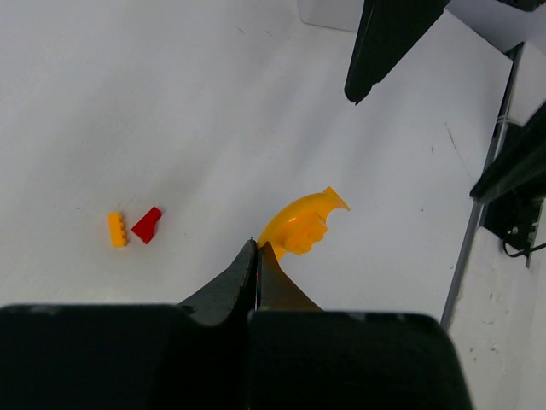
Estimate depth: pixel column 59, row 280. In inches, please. That's 11.8 in.
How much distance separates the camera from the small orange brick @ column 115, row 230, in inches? I'd say 12.2 in.
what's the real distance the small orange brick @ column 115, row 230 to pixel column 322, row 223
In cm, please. 23.6 cm or so.
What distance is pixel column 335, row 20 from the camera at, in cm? Looks like 45.4 cm.
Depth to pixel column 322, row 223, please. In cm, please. Around 14.3 cm.
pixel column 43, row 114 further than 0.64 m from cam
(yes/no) no
